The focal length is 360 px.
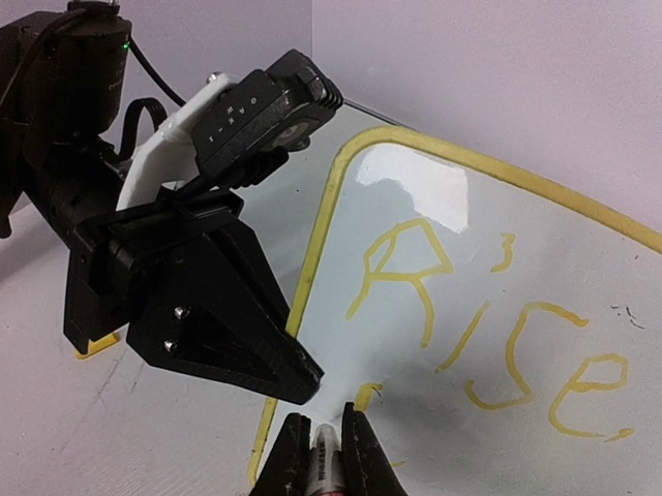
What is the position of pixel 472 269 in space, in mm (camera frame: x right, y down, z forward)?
(48, 6, 108)

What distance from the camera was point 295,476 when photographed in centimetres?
6.5

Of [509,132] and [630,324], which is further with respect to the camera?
[509,132]

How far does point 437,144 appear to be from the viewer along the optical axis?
0.107 m

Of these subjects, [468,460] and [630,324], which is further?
[468,460]

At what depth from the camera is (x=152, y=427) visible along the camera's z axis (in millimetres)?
225

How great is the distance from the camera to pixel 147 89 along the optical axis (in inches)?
18.92

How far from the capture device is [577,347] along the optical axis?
0.311 ft

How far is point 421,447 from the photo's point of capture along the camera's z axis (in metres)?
0.127

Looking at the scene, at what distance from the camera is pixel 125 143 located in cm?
14.0

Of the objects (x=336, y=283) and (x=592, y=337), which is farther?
(x=336, y=283)

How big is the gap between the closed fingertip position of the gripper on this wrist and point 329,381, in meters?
0.047

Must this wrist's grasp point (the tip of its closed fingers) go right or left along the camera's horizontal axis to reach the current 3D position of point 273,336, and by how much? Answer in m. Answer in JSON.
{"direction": "left", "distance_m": 0.022}

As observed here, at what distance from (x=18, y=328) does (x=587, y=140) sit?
2.304 ft

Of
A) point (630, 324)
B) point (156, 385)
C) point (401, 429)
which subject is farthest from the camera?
point (156, 385)

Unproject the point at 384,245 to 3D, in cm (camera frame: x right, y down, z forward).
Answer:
(2.1, -0.1, 12.1)

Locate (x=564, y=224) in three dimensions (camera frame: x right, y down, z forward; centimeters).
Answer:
(7.4, -0.8, 9.2)

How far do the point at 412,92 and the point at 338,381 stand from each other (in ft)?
1.741

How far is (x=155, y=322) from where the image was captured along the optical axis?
13.7 cm

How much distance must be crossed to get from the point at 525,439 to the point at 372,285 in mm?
86

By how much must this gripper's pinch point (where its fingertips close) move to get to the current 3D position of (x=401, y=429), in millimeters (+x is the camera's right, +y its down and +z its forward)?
(30, 22, 36)

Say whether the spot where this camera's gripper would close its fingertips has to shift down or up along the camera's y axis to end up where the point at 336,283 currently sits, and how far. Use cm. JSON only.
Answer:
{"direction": "up", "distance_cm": 3.8}

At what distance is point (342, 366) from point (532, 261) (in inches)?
3.19

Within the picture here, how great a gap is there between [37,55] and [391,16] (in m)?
0.538

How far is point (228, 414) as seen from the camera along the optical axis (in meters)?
0.237

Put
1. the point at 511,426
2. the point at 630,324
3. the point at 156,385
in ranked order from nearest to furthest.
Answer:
the point at 630,324, the point at 511,426, the point at 156,385

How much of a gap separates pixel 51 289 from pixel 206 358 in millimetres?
294
